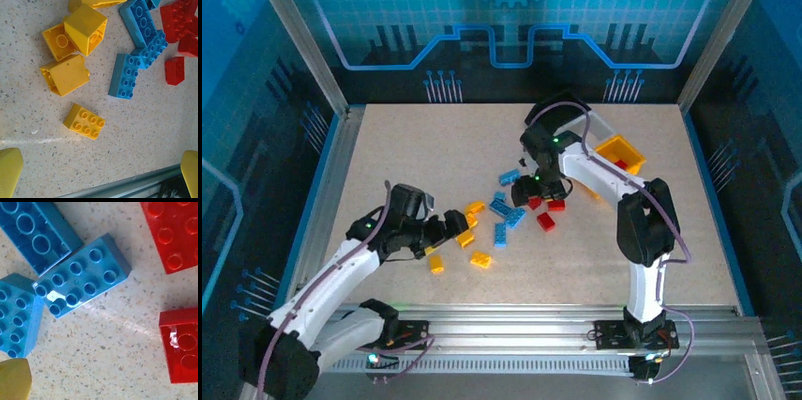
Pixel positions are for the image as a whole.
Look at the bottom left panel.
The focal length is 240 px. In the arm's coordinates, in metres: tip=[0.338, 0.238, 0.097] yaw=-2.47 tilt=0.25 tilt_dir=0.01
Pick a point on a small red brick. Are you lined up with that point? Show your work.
Small red brick: pixel (186, 342)
Where the gripper would land: (144, 293)
Error right in the picture ≈ 0.031 m
Error up in the picture ≈ -0.024 m
Picture right, in the arm's axes = (cos(yaw), sin(yaw)) = (cos(-2.47), sin(-2.47)) = (-0.783, -0.622)
Picture up, in the arm's axes = (-sin(yaw), cos(yaw)) = (0.622, -0.783)
Move = error right × picture right + error up × picture up = 0.031 × (-0.783, -0.622) + (-0.024) × (0.622, -0.783) = (-0.039, 0.000) m
Goal = tip + move = (0.338, 0.238) + (-0.039, 0.000) = (0.299, 0.238) m
Distance to move = √((-0.039)² + 0.000²) = 0.039 m
Lined up (within 0.02 m)? 0.039 ≥ 0.02, so no
